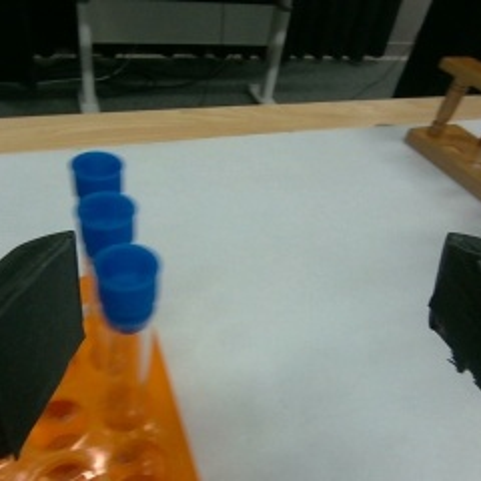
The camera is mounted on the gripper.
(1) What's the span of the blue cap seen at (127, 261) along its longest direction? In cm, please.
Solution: close to 2.2 cm
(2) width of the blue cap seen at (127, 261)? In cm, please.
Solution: Somewhere near 1.3 cm.
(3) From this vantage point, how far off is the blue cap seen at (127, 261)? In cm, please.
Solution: 10.8 cm, roughly.
